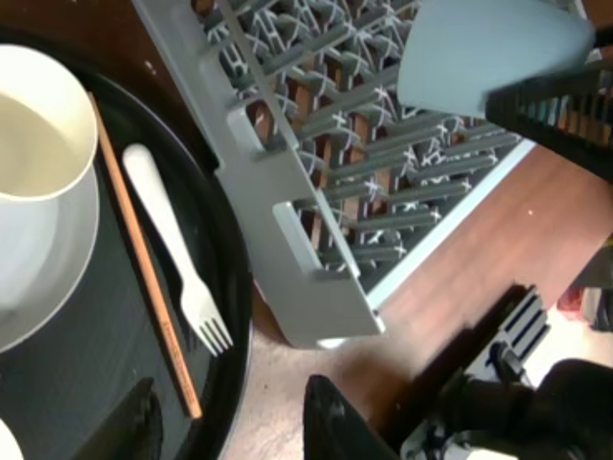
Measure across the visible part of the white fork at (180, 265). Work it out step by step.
True span ~ 16.3 cm
Edge pixels: (129, 146), (219, 353)
Span in the image = sqrt((219 - 129)**2 + (353 - 146)**2) = 226 px
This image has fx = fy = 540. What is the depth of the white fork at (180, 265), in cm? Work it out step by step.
Distance from the camera = focal length * true span / span in the image = 540 * 16.3 / 226 = 38.9 cm
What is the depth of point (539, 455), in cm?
43.0
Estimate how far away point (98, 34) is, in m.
0.386
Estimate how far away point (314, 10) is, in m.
0.500
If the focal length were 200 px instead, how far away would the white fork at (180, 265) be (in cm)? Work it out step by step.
Distance from the camera = focal length * true span / span in the image = 200 * 16.3 / 226 = 14.4 cm
